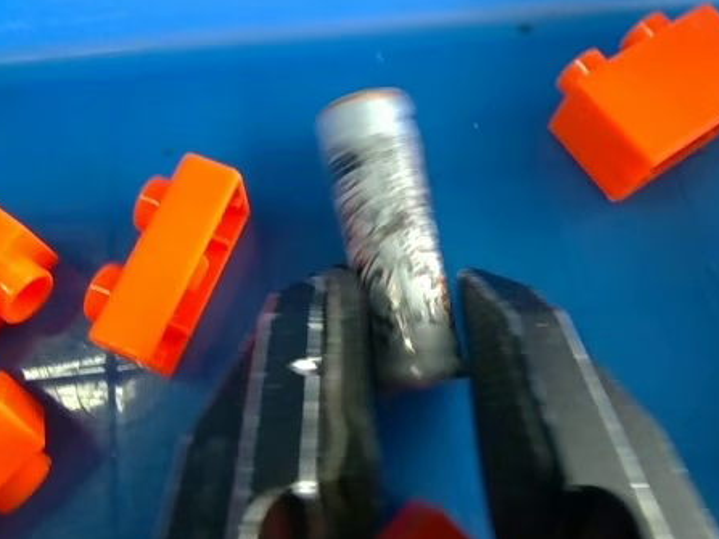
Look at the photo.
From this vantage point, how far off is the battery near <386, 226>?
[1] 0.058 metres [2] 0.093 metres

2

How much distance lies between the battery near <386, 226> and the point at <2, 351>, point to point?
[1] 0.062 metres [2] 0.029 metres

1

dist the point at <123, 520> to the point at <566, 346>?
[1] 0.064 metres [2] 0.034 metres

1

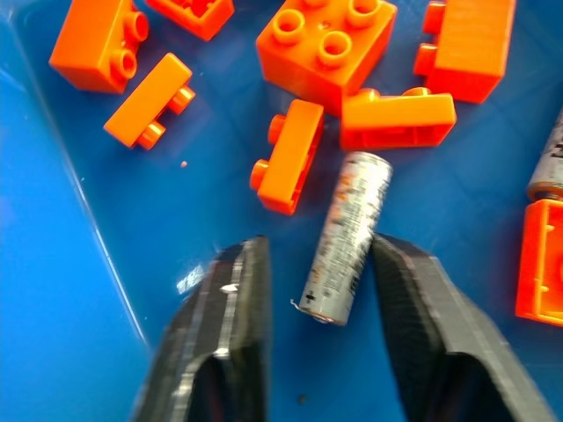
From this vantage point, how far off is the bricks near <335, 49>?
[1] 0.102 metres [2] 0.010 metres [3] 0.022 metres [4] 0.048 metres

1

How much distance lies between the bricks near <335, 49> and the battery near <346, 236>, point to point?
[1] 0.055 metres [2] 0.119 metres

1

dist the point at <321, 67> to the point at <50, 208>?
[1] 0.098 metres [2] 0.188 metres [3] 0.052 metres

1

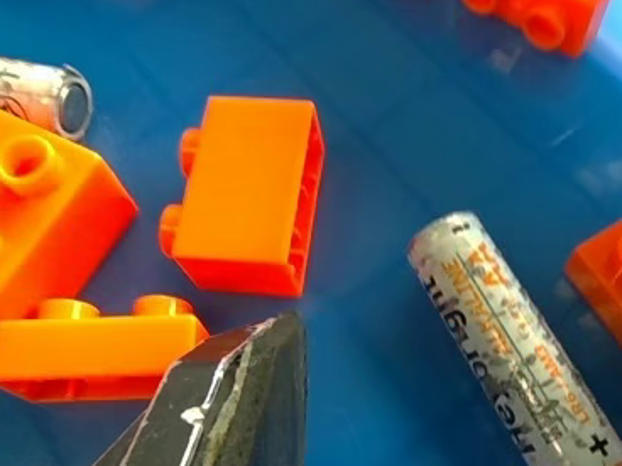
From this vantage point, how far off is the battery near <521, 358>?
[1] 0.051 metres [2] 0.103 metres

2

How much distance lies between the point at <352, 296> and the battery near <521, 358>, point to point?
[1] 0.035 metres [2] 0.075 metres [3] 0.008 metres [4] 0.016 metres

1

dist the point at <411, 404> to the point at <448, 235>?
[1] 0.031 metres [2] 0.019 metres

1

